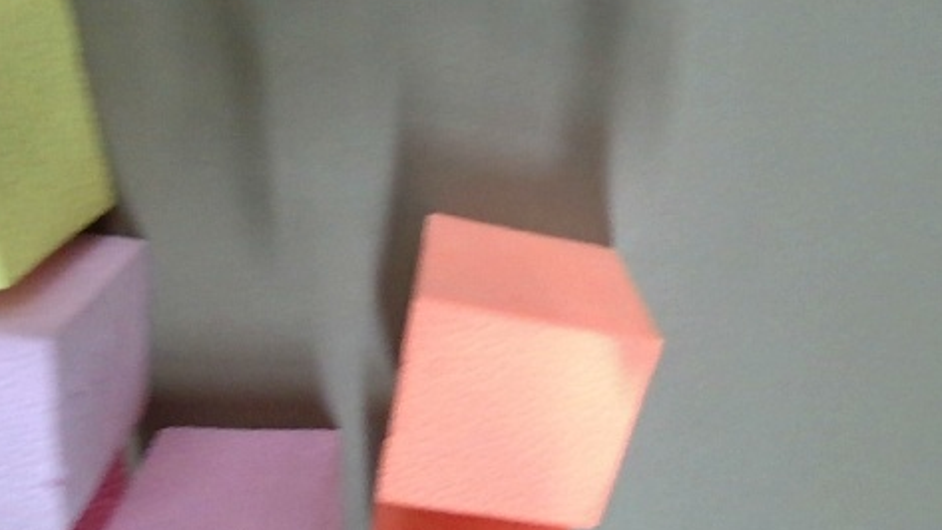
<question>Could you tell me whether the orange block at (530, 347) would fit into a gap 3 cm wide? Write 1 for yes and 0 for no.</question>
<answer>0</answer>
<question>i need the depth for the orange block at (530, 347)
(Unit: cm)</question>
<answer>17.9 cm</answer>
